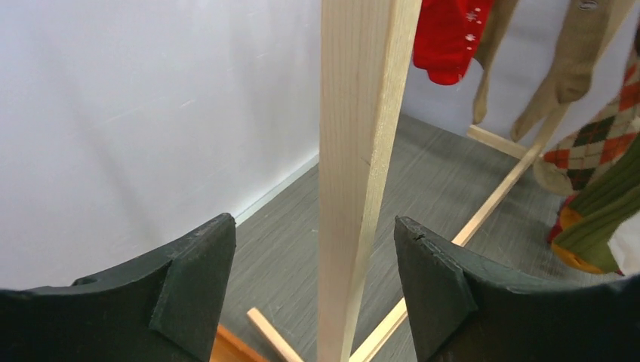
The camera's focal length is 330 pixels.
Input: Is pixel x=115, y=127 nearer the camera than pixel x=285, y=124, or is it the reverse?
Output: pixel x=115, y=127
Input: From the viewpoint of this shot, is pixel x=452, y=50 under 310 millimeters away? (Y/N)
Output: N
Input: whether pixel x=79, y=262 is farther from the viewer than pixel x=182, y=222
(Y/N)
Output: N
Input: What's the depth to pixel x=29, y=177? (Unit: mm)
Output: ~296 millimeters
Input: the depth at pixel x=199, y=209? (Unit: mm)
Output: ~480 millimeters
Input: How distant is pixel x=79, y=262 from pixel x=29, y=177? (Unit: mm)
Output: ~118 millimeters
